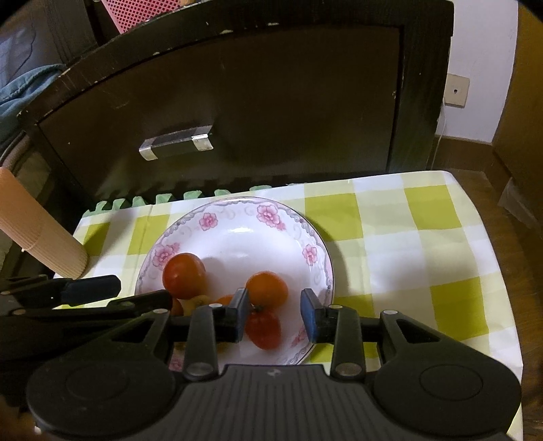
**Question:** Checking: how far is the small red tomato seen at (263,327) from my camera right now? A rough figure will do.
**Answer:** 18 cm.

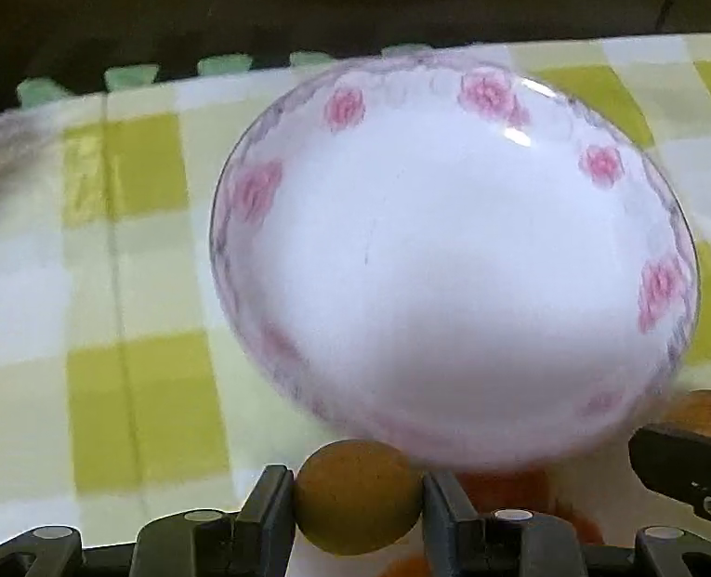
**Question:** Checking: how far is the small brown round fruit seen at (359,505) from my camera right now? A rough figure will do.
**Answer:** 14 cm.

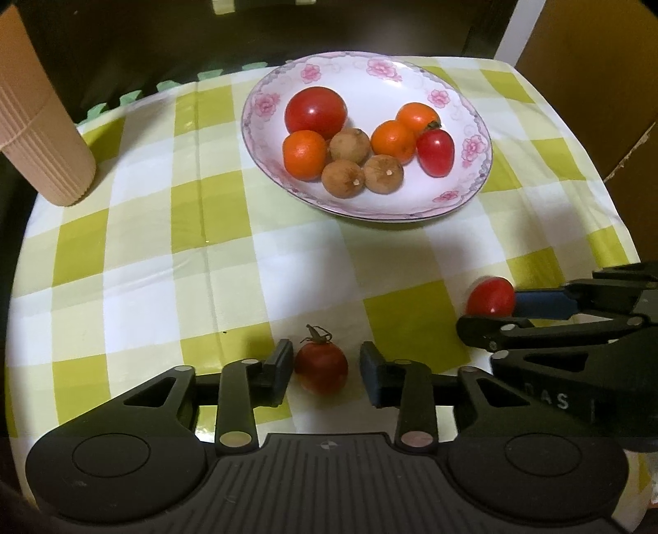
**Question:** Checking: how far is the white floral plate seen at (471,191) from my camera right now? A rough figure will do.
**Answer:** 17 cm.

